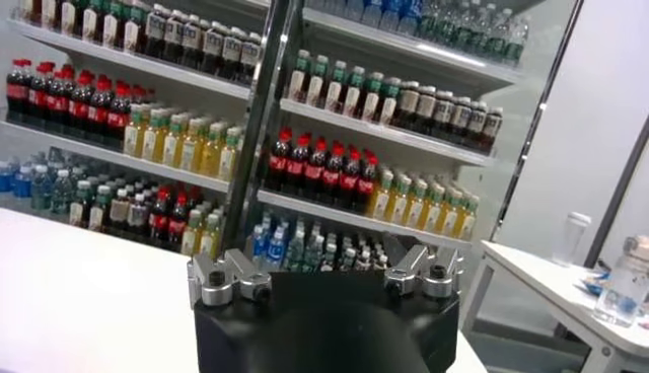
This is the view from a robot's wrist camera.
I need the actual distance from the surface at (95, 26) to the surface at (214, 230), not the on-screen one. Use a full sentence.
The straight-line distance between the surface at (95, 26) and the surface at (214, 230) is 0.84 metres.
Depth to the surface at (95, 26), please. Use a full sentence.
The distance from the camera to the surface at (95, 26) comes out to 1.19 metres.
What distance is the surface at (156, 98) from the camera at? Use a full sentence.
As far as I can tell, the surface at (156, 98) is 1.52 metres from the camera.
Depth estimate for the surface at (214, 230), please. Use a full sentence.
In this image, the depth of the surface at (214, 230) is roughly 1.32 metres.
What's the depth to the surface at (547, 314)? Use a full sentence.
The camera sees the surface at (547, 314) at a depth of 2.16 metres.
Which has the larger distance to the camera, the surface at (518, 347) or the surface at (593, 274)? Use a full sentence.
Of the surface at (518, 347) and the surface at (593, 274), the one with the larger depth is the surface at (518, 347).
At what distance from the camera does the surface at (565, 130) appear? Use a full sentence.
Measured from the camera, the surface at (565, 130) is 1.87 metres away.
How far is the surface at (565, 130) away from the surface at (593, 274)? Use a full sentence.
Going straight from the surface at (565, 130) to the surface at (593, 274) covers 1.04 metres.
